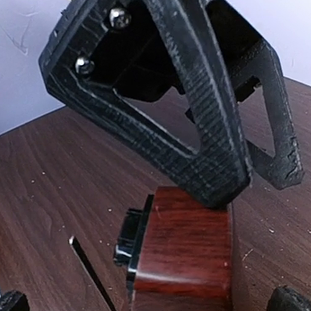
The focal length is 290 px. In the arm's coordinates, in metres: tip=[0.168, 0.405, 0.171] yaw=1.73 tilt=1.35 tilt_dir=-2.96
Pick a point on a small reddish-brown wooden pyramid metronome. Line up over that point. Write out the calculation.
Small reddish-brown wooden pyramid metronome: pixel (184, 251)
Where the gripper would land: (149, 309)
Error right in the picture ~ 0.013 m
Error up in the picture ~ 0.001 m
Picture right, in the arm's axes = (cos(yaw), sin(yaw)) = (cos(1.73), sin(1.73)) = (-0.159, 0.987)
Picture up, in the arm's axes = (-sin(yaw), cos(yaw)) = (-0.987, -0.159)
Move = error right * picture right + error up * picture up = 0.013 * (-0.159, 0.987) + 0.001 * (-0.987, -0.159) = (-0.003, 0.013) m
Goal = tip + move = (0.168, 0.405) + (-0.003, 0.013) = (0.165, 0.418) m
Distance to move = sqrt((-0.003)**2 + 0.013**2) = 0.013 m
Lined up before moving (within 0.02 m)? 0.013 < 0.02, so yes
